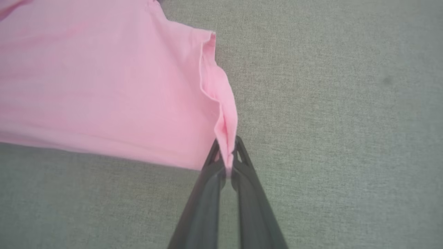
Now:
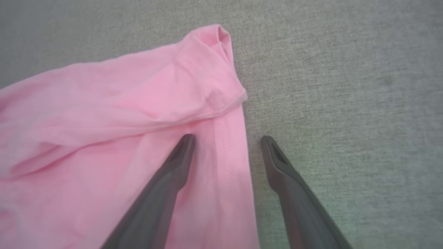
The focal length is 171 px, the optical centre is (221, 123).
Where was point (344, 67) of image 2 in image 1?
[300, 177]
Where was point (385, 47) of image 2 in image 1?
[327, 170]
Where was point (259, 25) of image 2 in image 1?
[254, 127]
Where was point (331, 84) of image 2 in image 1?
[289, 186]
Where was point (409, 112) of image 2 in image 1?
[330, 218]
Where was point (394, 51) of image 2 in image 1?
[332, 174]
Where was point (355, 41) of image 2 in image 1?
[311, 160]
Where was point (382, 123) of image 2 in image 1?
[313, 222]
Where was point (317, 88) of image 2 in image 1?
[280, 187]
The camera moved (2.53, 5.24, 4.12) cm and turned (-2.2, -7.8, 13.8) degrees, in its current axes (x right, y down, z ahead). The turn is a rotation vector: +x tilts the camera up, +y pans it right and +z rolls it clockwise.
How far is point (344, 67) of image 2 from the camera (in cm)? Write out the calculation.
Match in image 1: (300, 177)
Lens distortion: small
Corrected for the turn = (300, 177) rotated by (2.2, 7.8, -13.8) degrees = (340, 149)
Parallax in y = 149 - 67 = 82 px
Pixels from centre = 149 - 123 = 26 px
Depth = (focal length * move down - pixels from centre * move ahead) / parallax = (171 * 5.24 - 26 * 4.12) / 82 = (896.04 - 107.12) / 82 = 788.92 / 82 = 9.6 cm
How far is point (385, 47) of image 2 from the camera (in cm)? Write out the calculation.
Match in image 1: (327, 170)
Lens distortion: too large to triangulate
Estimated depth ~ 9.2 cm
